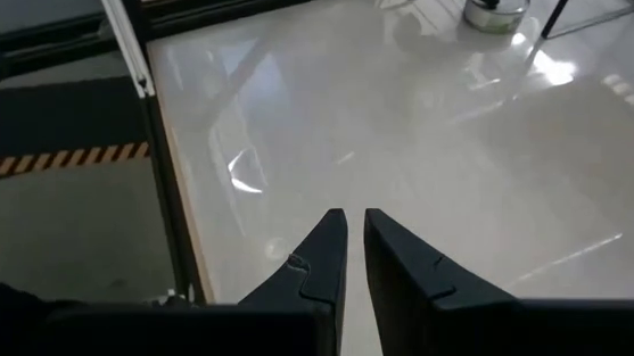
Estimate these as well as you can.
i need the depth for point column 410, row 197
37.7 cm
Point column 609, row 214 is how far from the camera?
35.7 cm
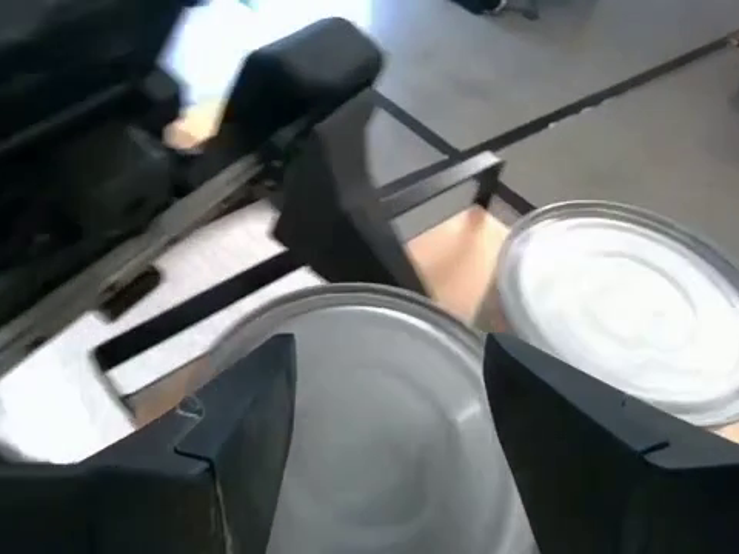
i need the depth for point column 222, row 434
6.3 cm
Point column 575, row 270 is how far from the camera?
17.1 cm
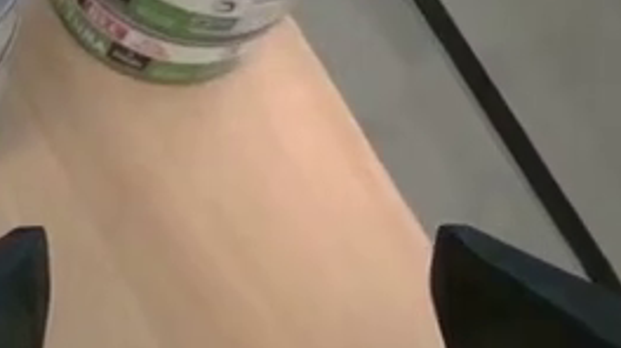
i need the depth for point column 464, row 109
167.6 cm
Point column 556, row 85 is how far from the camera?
182.3 cm
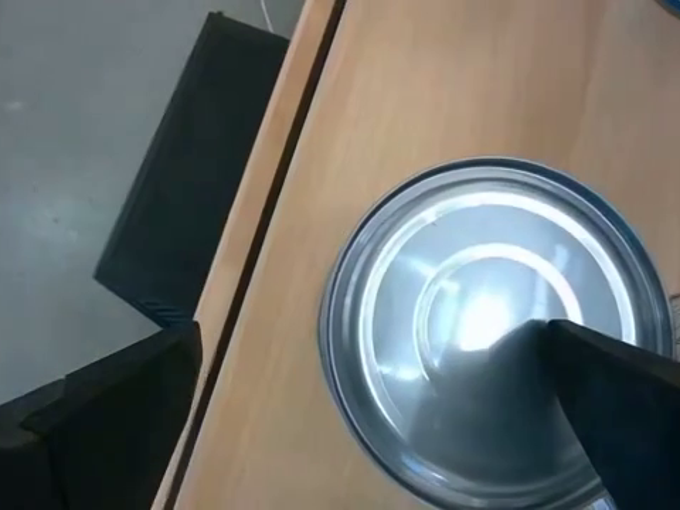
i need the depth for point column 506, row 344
10.4 cm
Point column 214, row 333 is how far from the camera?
16.5 cm
